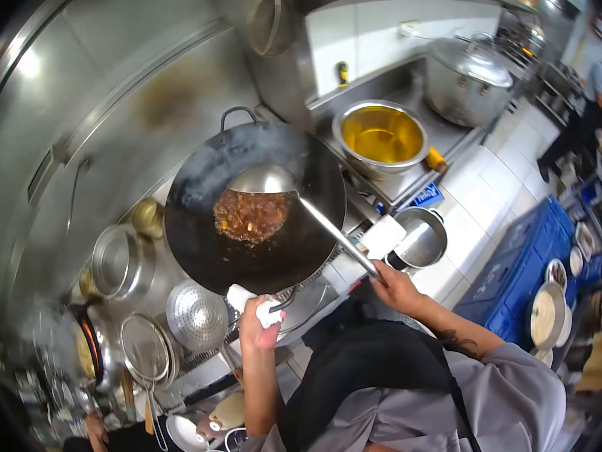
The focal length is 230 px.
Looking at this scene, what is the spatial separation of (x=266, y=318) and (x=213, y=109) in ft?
2.26

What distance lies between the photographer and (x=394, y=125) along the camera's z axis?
649mm

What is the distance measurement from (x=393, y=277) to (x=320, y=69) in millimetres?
633

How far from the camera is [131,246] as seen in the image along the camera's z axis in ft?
2.58

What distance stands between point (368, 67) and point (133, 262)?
1207 mm

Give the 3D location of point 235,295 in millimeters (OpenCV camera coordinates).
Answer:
(-128, 134, 427)

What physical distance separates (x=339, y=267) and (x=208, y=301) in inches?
18.86

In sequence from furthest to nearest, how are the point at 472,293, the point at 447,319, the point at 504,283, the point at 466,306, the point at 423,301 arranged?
the point at 472,293
the point at 466,306
the point at 504,283
the point at 423,301
the point at 447,319

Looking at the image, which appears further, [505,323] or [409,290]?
[505,323]

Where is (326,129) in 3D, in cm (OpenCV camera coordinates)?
(9.2, -35.8, 81.3)

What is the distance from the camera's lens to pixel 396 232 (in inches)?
27.02

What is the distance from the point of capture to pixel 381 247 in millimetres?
671

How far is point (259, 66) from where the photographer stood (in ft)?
2.48

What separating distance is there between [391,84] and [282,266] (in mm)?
1021

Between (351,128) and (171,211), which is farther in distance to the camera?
(351,128)

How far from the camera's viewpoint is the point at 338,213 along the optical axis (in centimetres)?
49.9

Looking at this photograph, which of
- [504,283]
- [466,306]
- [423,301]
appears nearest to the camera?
[423,301]

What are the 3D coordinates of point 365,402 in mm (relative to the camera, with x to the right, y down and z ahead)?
(78, 224, 223)

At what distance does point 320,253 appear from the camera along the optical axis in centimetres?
51.3

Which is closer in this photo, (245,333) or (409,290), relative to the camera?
(245,333)

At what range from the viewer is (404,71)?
89.7 cm

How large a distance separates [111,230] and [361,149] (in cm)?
111.0

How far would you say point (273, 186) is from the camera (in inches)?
16.15
